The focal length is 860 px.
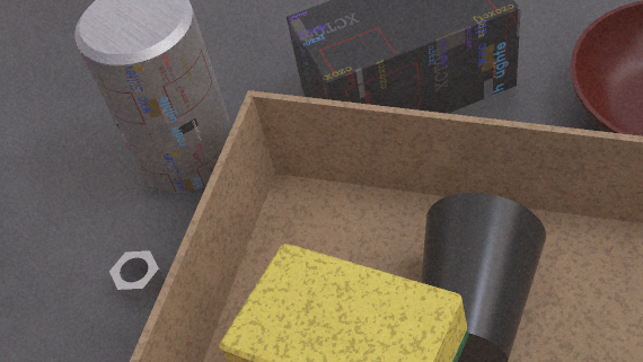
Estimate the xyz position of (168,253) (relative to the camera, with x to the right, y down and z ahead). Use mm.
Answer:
(-93, 44, 533)

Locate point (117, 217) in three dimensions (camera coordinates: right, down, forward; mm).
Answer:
(-128, 23, 555)

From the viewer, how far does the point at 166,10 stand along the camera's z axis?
1.583 feet

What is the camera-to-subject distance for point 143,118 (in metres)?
0.500

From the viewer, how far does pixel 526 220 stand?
44.0cm

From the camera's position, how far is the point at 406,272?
1.631 ft

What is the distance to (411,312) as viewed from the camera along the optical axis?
1.249 ft

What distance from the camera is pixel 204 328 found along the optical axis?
0.477m

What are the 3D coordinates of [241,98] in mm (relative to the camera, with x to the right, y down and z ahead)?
(-55, -57, 604)

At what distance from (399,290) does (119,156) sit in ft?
0.882

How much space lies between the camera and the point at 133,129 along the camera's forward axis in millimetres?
511

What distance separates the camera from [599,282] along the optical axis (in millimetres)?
475

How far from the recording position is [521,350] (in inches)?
18.01
